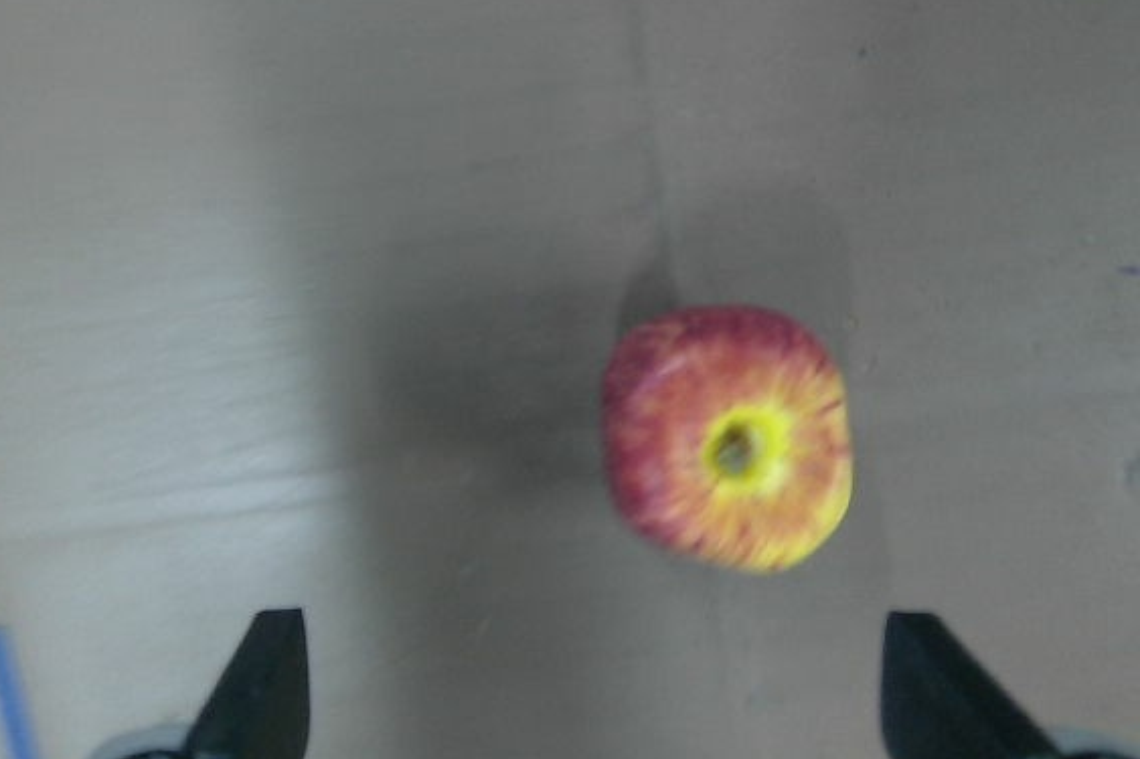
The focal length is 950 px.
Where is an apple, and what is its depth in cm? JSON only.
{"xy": [727, 444], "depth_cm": 18.6}
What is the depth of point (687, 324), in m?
0.19
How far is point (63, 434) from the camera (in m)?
0.25
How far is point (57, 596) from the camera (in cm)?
26.4
